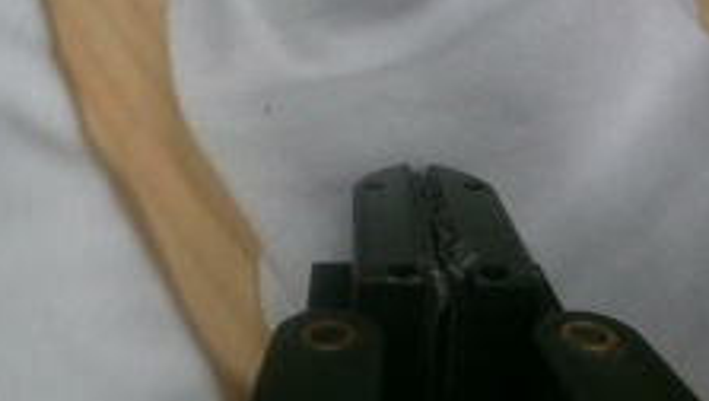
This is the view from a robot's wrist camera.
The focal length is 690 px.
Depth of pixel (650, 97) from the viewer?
approx. 10.7 cm
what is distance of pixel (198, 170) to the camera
approx. 11.6 cm
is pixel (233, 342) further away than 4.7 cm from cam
yes
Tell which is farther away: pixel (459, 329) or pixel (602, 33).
pixel (602, 33)
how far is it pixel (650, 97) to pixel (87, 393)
approx. 9.8 cm
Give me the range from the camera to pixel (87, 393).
approx. 10.5 cm
